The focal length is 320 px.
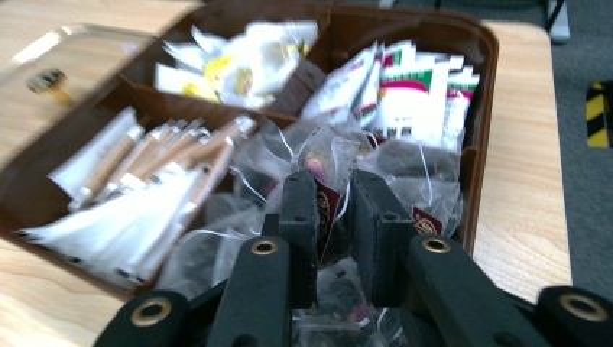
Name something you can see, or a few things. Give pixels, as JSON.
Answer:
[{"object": "clear-wrapped tea bag", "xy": [326, 198]}]

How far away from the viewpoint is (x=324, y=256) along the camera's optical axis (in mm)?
105

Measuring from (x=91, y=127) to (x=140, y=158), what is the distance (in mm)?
44

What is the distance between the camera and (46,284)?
0.204 m

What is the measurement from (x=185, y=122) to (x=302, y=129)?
4.01 inches

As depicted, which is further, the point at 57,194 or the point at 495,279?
the point at 57,194

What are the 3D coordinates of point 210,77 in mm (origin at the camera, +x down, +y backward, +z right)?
(-76, -248, -76)

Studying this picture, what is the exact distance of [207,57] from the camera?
0.880ft

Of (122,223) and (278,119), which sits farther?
(278,119)

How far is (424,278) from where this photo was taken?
0.063 metres

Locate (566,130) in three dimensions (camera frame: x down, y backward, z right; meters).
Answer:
(-0.142, -1.045, 0.872)

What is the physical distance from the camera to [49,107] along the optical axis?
1.066 feet

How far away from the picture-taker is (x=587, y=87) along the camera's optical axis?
1151 millimetres

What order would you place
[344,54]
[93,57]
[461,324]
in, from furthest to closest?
[93,57] → [344,54] → [461,324]

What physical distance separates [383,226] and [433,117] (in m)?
0.140

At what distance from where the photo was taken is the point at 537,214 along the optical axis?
0.647 ft

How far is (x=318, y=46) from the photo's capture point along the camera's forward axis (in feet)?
0.849

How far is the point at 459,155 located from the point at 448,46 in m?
0.120
